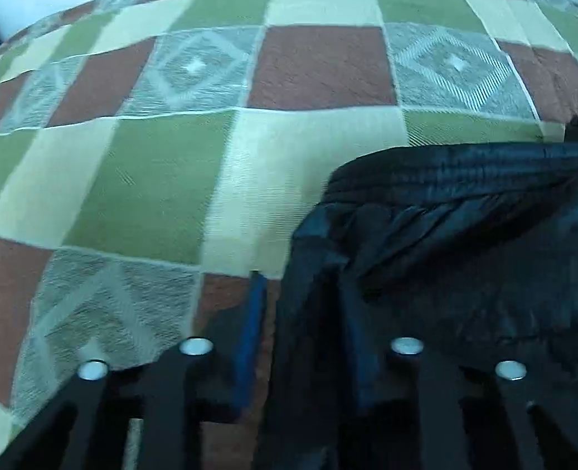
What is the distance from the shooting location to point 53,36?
0.347 m

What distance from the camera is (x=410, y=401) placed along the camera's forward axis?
2.50 inches

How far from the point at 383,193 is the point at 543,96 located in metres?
0.172

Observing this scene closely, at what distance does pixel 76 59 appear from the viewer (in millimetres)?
288

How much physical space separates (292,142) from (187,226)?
0.073 meters

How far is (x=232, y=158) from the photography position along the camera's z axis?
18.6cm

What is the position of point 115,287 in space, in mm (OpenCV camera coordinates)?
(-86, 28, 156)

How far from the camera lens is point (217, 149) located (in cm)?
19.0

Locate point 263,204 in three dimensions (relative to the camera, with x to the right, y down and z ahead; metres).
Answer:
(-0.012, -0.015, 0.168)

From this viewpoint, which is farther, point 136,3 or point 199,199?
point 136,3

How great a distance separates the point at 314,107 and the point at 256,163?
0.173 ft

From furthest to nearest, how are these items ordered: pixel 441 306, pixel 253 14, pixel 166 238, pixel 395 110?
1. pixel 253 14
2. pixel 395 110
3. pixel 166 238
4. pixel 441 306

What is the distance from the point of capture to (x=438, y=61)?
0.208 m

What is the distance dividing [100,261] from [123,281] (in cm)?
2.1

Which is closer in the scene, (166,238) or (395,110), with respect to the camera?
(166,238)

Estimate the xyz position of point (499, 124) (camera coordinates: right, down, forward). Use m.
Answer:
(0.130, -0.065, 0.175)

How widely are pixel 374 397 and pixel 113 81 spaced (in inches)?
11.69

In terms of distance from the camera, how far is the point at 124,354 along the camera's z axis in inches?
5.44

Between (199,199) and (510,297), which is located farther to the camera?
(199,199)

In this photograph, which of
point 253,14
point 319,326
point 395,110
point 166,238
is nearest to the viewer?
point 319,326

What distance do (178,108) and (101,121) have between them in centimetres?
6.8

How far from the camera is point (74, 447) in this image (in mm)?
46

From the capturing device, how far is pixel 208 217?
169 millimetres
